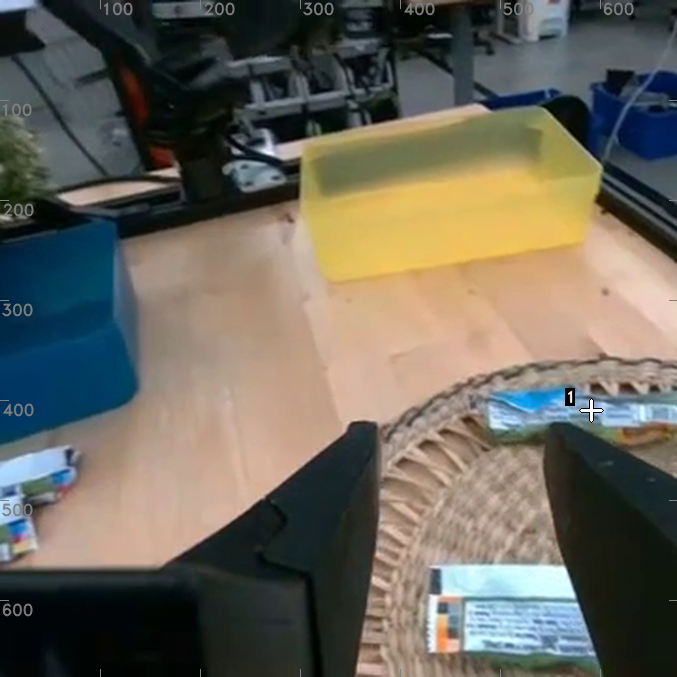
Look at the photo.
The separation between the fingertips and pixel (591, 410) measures 24.2 cm.
